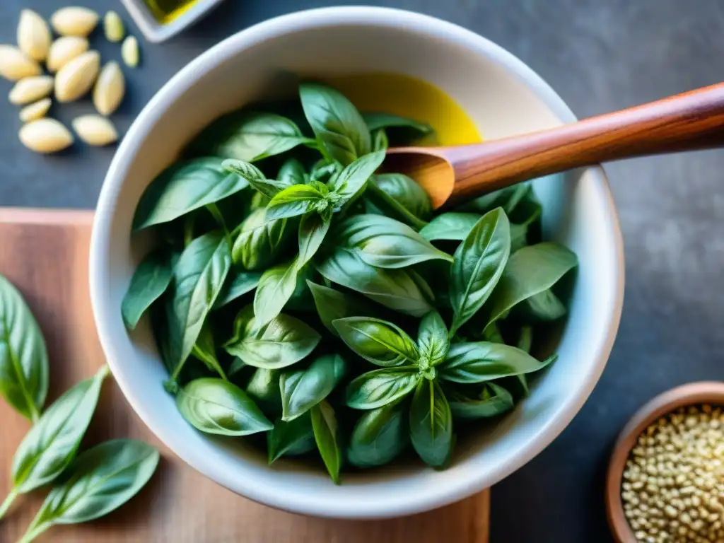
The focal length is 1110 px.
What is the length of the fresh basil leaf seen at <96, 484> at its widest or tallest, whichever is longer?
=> Around 67 mm long.
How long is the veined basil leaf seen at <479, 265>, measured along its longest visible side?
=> Best guess, 48 mm.
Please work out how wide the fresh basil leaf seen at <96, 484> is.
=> Probably around 27 mm.
